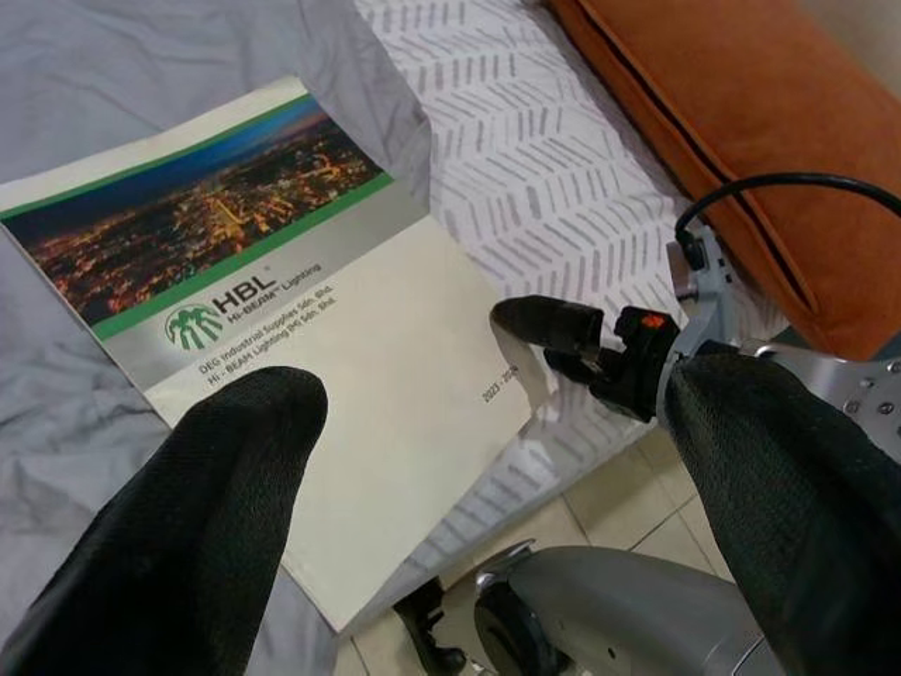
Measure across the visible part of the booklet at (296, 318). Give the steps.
Physical size ≈ 26.9 cm
Edge pixels: (145, 139), (453, 503)
Size in the image = sqrt((453 - 145)^2 + (503 - 139)^2) = 477 px
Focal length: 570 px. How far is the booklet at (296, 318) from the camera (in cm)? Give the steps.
Distance = focal length * physical size / size in the image = 570 * 26.9 / 477 = 32.1 cm
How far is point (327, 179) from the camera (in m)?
0.350
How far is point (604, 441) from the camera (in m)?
0.410
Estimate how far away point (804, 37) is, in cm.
49.6
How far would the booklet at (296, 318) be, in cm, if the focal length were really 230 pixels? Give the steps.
Distance = focal length * physical size / size in the image = 230 * 26.9 / 477 = 13.0 cm
